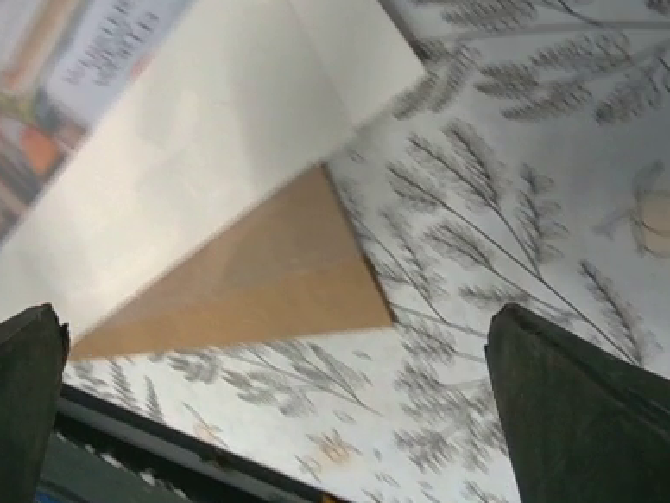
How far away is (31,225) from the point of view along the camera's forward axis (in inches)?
11.08

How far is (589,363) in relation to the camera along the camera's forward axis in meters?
0.110

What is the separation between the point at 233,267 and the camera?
0.224m

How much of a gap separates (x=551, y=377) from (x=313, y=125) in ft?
0.291

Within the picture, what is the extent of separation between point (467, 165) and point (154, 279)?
5.02 inches

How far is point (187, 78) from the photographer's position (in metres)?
0.198

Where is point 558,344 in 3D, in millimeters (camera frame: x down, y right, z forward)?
(14, 34, 118)

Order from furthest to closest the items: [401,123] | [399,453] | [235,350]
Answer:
[235,350], [399,453], [401,123]

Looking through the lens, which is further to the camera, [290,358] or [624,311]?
[290,358]

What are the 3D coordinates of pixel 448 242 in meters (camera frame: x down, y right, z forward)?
(-0.002, 0.026, 0.177)

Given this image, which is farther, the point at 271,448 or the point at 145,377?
the point at 145,377

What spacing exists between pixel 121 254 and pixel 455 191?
0.133 metres

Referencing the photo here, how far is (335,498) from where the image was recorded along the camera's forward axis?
0.258 m

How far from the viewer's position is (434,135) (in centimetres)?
16.6

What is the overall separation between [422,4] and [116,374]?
0.207 m

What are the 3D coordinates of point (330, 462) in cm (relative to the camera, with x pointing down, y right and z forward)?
(6.8, -0.2, 24.3)

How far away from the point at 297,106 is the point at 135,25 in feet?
0.185

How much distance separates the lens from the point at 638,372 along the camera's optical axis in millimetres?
106

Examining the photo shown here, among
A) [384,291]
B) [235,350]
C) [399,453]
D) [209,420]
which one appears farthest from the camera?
[209,420]

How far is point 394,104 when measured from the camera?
16.8 centimetres

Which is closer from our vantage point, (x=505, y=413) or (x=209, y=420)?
(x=505, y=413)

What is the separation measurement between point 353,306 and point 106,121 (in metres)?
0.096

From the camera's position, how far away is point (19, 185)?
273 millimetres
